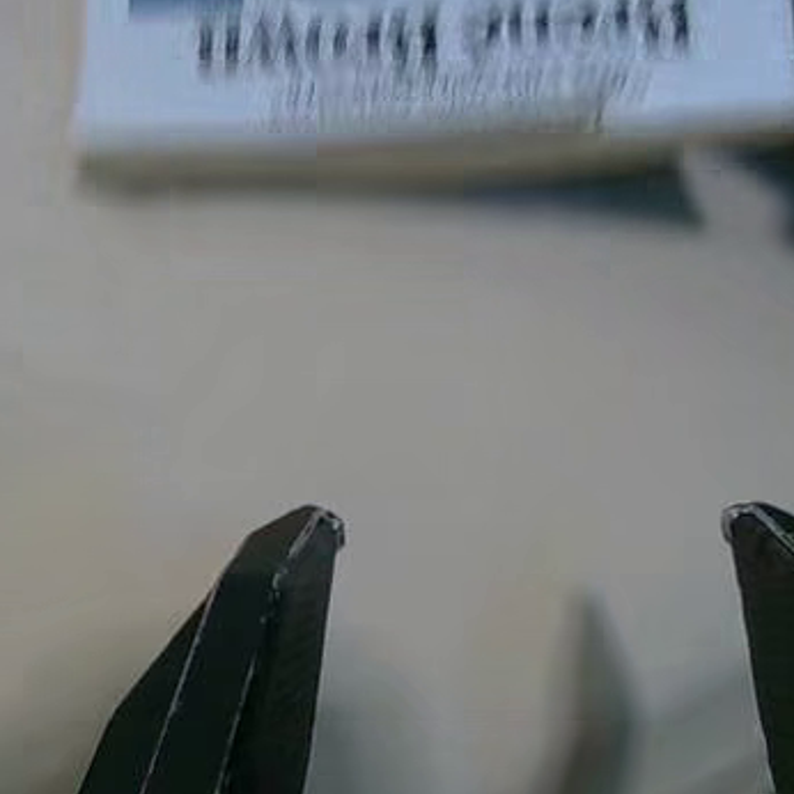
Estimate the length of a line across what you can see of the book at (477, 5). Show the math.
Actual size ~ 12.6 cm
Endpoints: (86, 5), (792, 5)
Apparent size = 792 - 86 = 706 px
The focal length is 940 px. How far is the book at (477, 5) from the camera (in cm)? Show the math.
Depth = focal length * actual size / apparent size = 940 * 12.6 / 706 = 16.8 cm
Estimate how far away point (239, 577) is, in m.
0.083
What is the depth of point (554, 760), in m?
0.144
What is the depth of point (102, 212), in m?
0.159
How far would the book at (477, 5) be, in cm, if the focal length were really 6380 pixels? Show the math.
Depth = focal length * actual size / apparent size = 6380 * 12.6 / 706 = 113.9 cm
